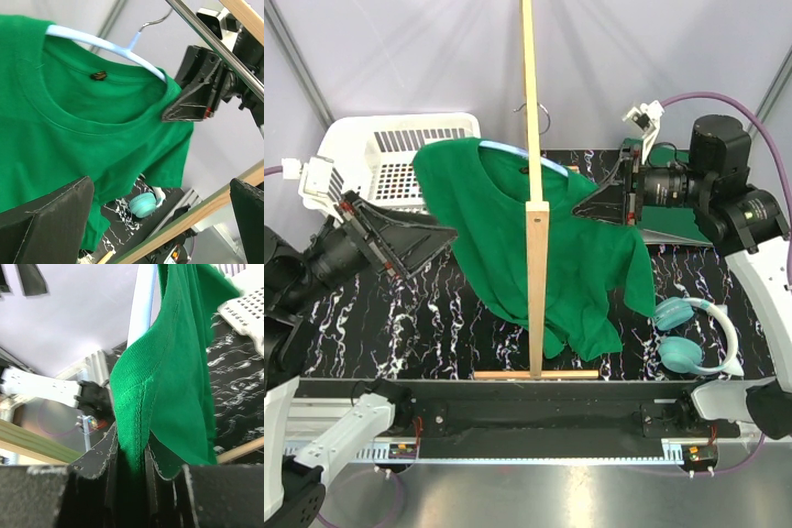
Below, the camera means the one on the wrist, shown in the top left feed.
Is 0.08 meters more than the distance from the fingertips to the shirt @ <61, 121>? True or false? false
